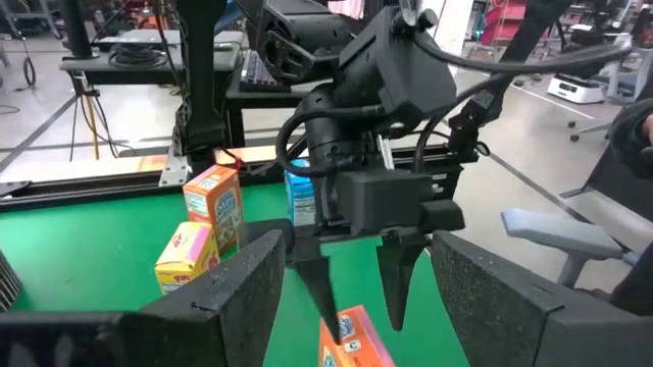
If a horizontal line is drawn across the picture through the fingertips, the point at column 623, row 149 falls above it.
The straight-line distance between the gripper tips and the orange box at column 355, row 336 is 0.192 metres.
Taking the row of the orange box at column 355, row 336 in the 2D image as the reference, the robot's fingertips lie above it.
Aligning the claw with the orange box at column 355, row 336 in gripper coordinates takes 0.011 metres right and 0.153 metres down.
